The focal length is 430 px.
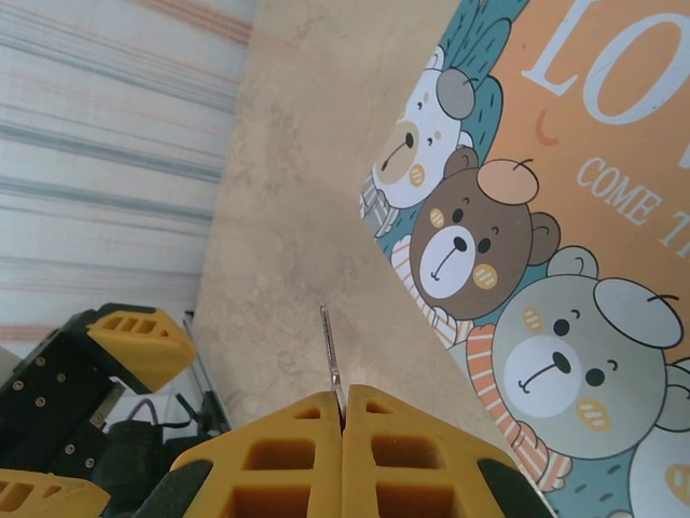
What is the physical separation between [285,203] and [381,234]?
0.913 feet

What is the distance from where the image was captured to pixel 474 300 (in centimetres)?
13.2

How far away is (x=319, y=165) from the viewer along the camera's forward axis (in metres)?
0.386

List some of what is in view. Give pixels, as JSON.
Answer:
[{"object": "key", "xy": [329, 351]}]

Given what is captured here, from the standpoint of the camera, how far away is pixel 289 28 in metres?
0.484

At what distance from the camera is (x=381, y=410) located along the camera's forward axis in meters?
0.082

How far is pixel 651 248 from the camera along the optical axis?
3.66 inches

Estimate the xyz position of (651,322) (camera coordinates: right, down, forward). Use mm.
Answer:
(67, 14, 92)

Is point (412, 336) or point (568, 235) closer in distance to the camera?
point (568, 235)

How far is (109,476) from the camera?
1.342 ft

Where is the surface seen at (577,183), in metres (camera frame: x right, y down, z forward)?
(0.060, -0.019, 0.109)

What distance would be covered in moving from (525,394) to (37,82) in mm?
695

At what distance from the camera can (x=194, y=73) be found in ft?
2.127

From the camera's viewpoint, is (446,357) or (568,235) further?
(446,357)

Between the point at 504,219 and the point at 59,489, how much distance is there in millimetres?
200

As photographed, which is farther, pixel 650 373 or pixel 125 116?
pixel 125 116

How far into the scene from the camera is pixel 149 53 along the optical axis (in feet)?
2.010

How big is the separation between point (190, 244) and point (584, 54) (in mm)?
697
